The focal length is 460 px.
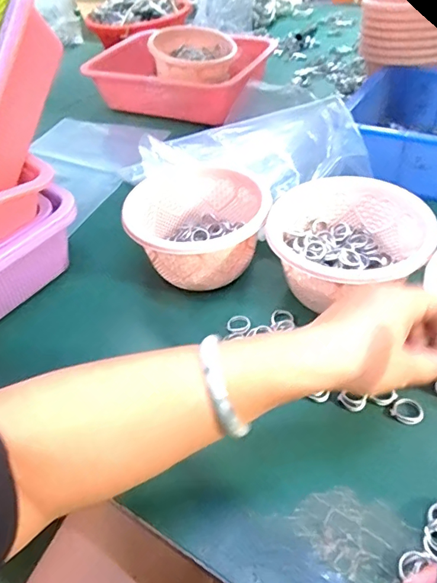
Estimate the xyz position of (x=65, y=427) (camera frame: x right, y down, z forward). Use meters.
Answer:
(-0.088, 0.079, 0.267)

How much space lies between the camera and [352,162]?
55.5cm

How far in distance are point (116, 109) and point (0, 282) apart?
516mm

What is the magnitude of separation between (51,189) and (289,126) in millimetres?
309

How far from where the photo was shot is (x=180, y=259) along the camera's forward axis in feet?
1.459

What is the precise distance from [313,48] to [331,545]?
96.6 cm

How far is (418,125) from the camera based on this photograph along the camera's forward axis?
0.699 m

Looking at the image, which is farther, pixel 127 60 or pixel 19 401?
pixel 127 60

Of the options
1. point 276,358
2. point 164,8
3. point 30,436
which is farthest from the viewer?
point 164,8

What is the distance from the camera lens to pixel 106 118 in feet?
2.832

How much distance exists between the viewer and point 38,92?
17.85 inches

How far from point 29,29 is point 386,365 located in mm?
413

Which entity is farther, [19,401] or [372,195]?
[372,195]

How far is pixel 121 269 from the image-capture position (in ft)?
1.716

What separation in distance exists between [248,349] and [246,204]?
0.261 meters

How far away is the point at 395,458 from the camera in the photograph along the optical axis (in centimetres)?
35.4

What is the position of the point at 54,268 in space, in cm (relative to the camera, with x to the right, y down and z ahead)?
(-18.5, -2.6, 51.9)

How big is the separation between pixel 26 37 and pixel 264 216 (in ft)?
0.878

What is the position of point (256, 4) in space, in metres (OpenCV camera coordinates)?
(0.089, -0.667, 1.075)

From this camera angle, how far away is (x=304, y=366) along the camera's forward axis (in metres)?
0.287

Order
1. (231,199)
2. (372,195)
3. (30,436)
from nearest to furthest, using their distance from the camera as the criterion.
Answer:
(30,436) < (372,195) < (231,199)

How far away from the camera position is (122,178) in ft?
2.223
